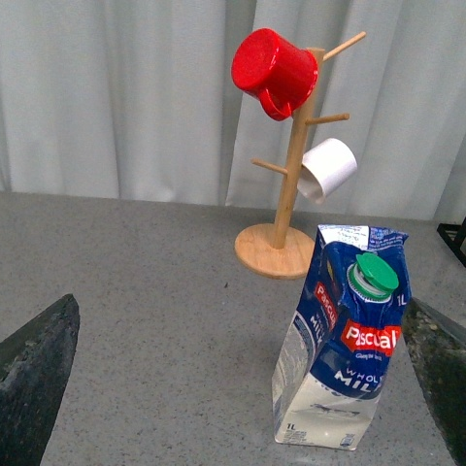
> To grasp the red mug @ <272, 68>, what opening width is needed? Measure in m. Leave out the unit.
0.095
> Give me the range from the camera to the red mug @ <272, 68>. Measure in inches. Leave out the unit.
15.4
